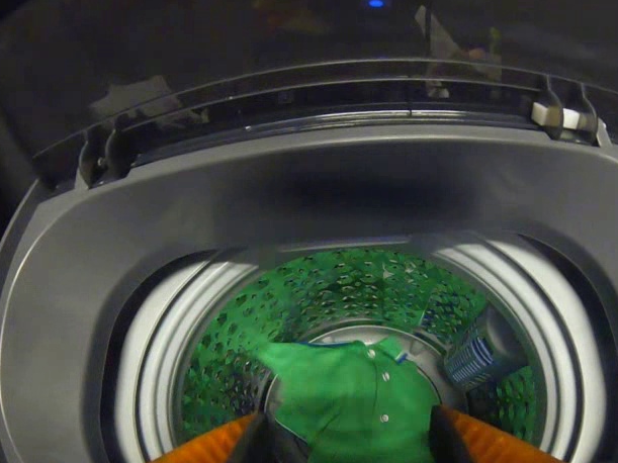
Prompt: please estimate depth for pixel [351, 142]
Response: 0.109 m

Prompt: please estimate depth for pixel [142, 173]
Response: 0.122 m

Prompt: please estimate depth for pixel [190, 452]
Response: 0.092 m

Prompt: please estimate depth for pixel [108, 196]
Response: 0.122 m

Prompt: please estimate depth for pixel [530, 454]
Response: 0.066 m

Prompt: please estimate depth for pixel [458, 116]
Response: 0.113 m

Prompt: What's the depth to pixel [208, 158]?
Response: 0.117 m

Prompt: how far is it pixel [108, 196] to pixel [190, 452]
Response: 0.125 m

